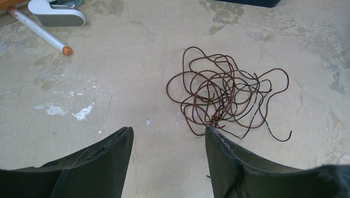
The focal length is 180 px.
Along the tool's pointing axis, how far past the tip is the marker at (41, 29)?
15.8 centimeters.
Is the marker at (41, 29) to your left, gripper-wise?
Yes.
